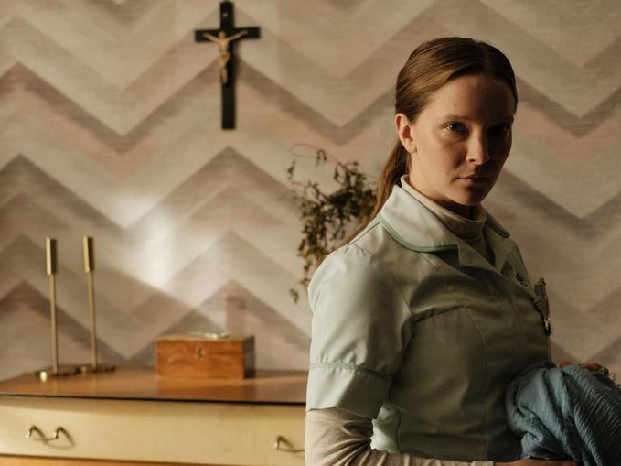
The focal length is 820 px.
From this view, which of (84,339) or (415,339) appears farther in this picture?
(84,339)

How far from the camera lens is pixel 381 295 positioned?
122 cm

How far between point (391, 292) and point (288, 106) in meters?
1.64

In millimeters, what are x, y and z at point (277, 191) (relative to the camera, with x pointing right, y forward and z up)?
(-113, 2796, 141)

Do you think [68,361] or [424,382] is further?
[68,361]

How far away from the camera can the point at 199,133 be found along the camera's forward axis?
9.38ft

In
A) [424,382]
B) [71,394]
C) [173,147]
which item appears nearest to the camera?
[424,382]

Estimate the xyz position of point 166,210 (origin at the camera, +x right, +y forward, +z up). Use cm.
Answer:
(-51, 290, 8)

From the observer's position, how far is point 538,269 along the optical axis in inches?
103

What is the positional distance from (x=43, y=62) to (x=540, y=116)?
1775 millimetres

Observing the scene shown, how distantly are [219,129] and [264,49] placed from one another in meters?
0.31

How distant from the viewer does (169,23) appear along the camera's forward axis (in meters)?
2.88

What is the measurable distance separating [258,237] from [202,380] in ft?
1.74

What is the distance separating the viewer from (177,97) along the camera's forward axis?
9.44 ft

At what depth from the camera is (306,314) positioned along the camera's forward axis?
279 centimetres

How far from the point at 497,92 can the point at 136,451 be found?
1.64m

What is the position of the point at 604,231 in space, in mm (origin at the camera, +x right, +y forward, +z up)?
(930, 2569, 6)

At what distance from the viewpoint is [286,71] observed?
2.78 meters

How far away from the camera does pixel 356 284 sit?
1211 mm

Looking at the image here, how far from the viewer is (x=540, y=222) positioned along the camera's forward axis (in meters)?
2.61

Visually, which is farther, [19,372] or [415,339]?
[19,372]

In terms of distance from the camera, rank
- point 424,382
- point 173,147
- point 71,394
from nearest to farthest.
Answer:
point 424,382 → point 71,394 → point 173,147

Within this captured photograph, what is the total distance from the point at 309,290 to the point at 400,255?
0.16 meters
